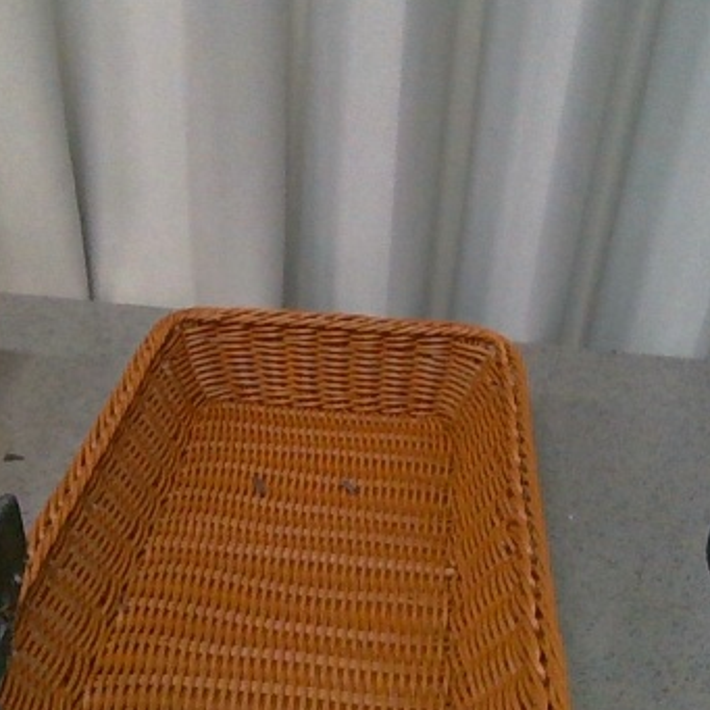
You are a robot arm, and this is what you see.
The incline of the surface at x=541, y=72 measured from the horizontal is 89°.
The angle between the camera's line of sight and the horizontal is 31°.
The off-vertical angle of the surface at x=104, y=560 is 24°.
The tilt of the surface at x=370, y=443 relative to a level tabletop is 2°.
